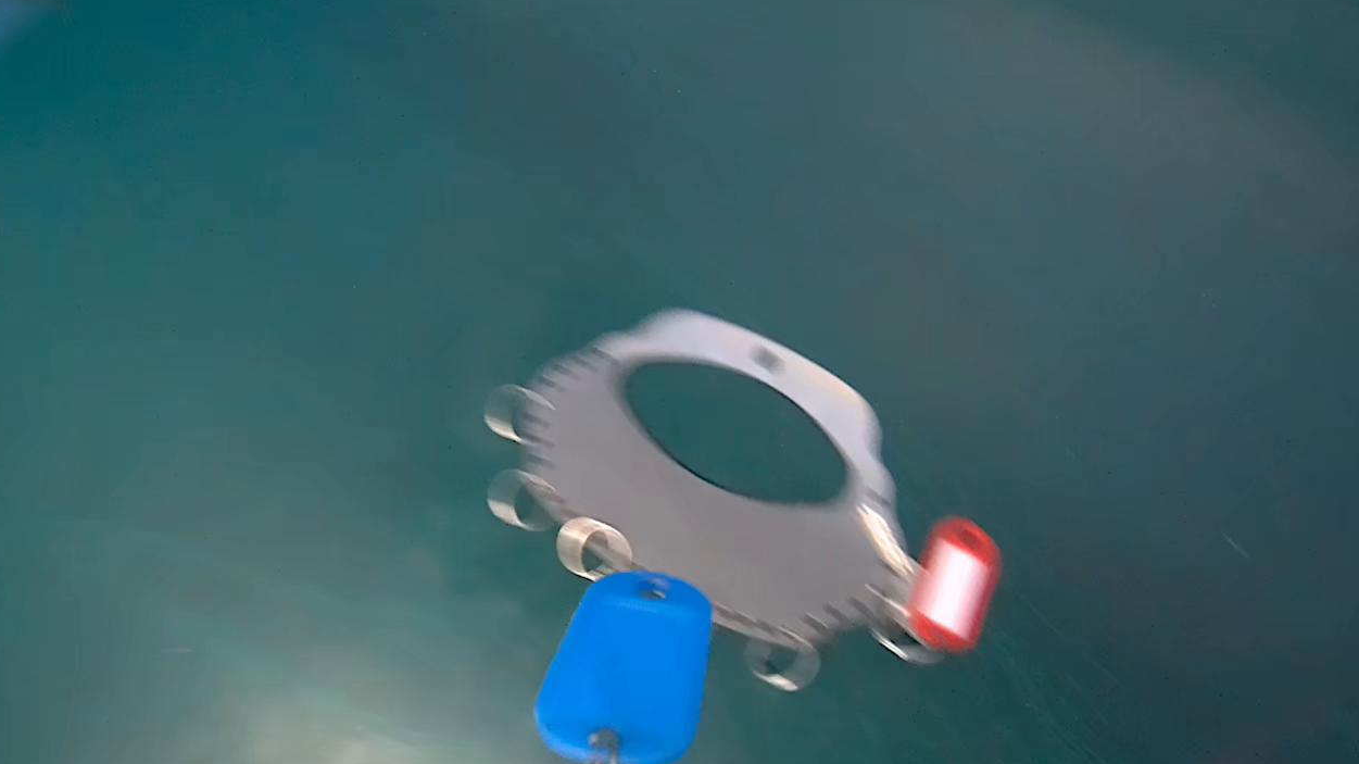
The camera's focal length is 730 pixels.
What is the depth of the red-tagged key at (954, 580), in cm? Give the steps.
Actual size ≈ 4.9 cm
Edge pixels: (931, 649), (974, 525)
Apparent size = sqrt((974 - 931)^2 + (649 - 525)^2) = 131 px
Distance = focal length * actual size / apparent size = 730 * 4.9 / 131 = 27.3 cm
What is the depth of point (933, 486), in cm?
29.9
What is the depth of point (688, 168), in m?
0.369
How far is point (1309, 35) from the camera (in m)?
0.331
